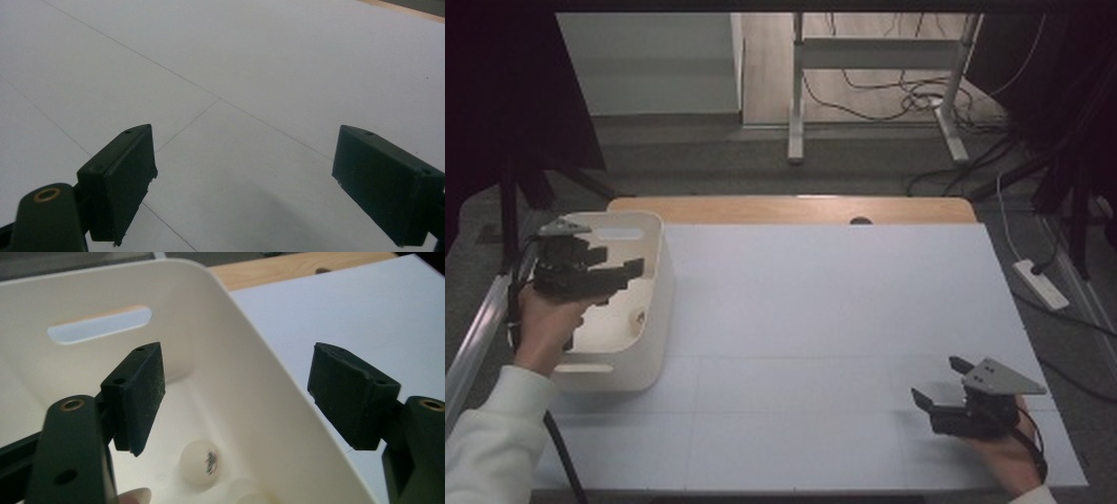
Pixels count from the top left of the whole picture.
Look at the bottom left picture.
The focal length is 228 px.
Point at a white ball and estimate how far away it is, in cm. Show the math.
Position in the image: (200, 460)
Edge pixels: (184, 447), (216, 479)
Span in pixels = √((216 − 184)² + (479 − 447)²) = 45 px
Actual span ≈ 4.6 cm
Distance from the camera = focal length × actual span ÷ span in pixels = 228 × 4.6 ÷ 45 = 23.3 cm
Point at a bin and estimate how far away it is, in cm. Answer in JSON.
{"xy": [106, 295], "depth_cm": 17.8}
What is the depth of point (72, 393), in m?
0.232
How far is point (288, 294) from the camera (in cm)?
41.1
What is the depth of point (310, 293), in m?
0.421
